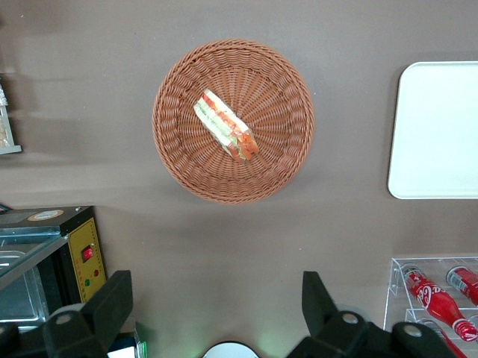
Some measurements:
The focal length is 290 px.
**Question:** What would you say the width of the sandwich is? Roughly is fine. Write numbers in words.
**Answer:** Five centimetres

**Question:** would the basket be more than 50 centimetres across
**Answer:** No

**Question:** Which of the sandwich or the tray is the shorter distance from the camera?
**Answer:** The sandwich

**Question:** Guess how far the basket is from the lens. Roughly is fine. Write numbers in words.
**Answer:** Fifty-seven centimetres

